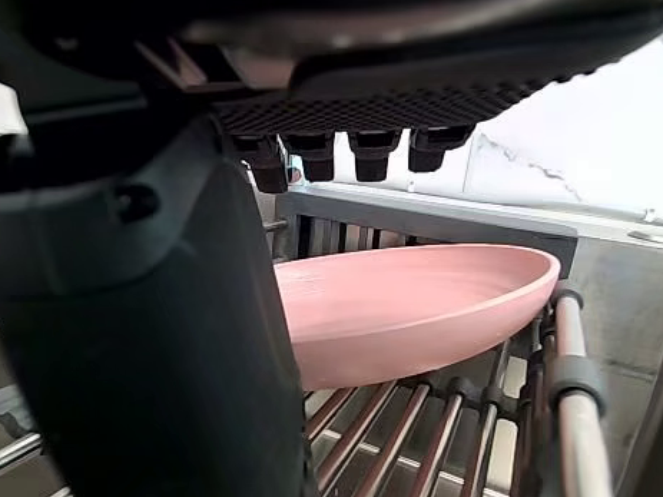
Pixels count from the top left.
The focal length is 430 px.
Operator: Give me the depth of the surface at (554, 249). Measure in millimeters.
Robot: 249 millimeters
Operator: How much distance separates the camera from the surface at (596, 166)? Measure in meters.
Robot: 0.370 meters
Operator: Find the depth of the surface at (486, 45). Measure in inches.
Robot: 2.0 inches
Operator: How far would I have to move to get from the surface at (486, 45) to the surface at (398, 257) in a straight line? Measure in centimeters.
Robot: 21.4 centimeters
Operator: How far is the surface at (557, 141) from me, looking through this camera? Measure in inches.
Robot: 15.0 inches
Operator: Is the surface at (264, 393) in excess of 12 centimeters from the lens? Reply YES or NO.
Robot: NO
